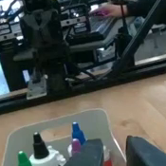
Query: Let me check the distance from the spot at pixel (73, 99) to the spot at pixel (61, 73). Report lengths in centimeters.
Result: 7.6 cm
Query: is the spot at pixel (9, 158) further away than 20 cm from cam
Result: Yep
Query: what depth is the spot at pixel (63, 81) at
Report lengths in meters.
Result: 0.771 m
